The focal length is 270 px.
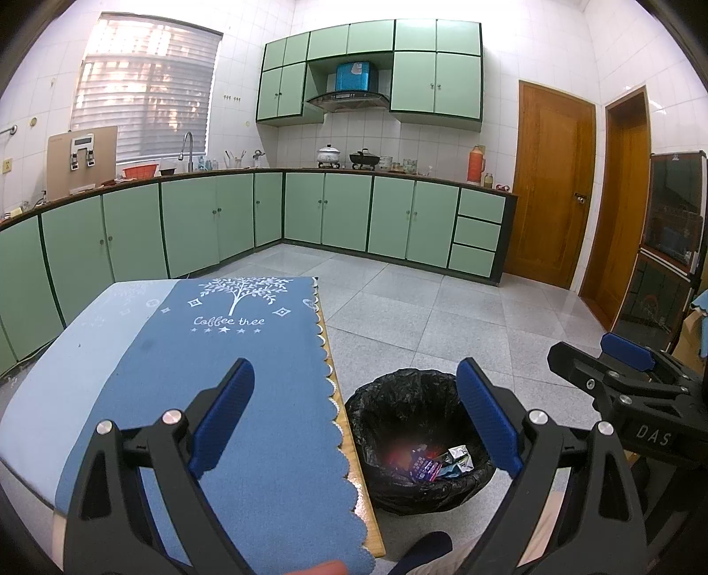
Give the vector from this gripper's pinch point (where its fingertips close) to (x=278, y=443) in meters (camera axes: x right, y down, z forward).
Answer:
(-0.079, 0.121, 0.106)

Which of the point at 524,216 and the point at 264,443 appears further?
the point at 524,216

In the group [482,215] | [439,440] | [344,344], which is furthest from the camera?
[482,215]

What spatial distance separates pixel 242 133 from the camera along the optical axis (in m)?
2.419

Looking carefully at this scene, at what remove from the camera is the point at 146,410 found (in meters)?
0.227

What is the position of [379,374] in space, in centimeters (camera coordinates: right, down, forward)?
(9.4, 35.1, 109.1)

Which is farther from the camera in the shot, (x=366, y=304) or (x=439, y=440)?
(x=366, y=304)

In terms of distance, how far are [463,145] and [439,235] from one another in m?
1.040

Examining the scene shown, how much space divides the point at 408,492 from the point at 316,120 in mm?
3239

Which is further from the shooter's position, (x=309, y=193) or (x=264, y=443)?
(x=309, y=193)

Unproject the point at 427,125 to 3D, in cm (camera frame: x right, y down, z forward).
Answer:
(71.5, -165.3, 229.9)

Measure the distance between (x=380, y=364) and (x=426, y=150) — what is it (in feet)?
7.251

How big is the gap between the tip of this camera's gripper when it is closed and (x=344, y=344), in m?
1.166

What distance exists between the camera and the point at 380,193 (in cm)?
221.2

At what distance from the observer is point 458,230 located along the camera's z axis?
81.46 inches

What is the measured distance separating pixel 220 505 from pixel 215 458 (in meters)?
0.167

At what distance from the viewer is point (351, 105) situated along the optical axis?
2.321 m

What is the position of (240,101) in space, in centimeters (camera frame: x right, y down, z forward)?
(-125.0, -202.3, 220.4)

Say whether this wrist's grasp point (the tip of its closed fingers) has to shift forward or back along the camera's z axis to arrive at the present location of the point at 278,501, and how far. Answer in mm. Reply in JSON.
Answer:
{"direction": "forward", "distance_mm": 44}

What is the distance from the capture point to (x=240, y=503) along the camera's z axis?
164 mm

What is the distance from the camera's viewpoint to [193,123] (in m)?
1.821

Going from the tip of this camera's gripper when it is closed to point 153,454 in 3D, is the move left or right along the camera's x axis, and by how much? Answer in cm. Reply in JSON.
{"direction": "left", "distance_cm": 6.0}

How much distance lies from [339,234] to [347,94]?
1385mm

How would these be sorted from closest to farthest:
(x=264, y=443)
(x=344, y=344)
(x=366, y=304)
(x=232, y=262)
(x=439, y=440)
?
1. (x=264, y=443)
2. (x=439, y=440)
3. (x=344, y=344)
4. (x=366, y=304)
5. (x=232, y=262)

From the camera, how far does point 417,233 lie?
7.269 ft

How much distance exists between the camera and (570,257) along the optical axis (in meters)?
2.167

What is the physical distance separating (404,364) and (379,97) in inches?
87.45
